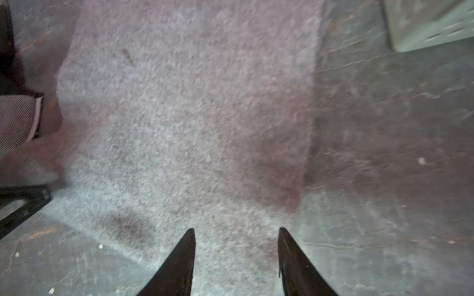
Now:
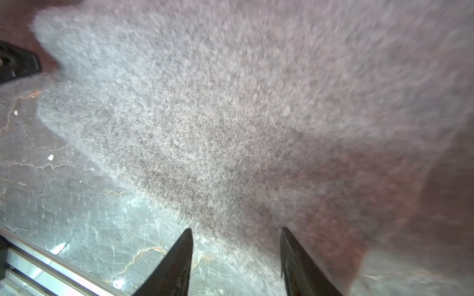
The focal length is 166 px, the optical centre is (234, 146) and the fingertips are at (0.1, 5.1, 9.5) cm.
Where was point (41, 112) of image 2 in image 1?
[42, 251]
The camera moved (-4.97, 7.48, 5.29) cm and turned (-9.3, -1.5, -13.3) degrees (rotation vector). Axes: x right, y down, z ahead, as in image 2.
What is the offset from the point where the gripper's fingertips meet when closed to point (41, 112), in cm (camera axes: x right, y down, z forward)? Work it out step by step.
Match in image 1: (42, 251)
Lens distortion: small, but non-square pixels can throw off triangulation
Depth: about 19.9 cm
Right of the camera: about -23.1 cm
Down from the camera: about -3.7 cm
Offset = (right, down, depth) - fingertips = (-23.1, -3.7, 19.9) - (0.1, 5.1, 9.5) = (-23.2, -8.8, 10.4) cm
Between the fingers? no
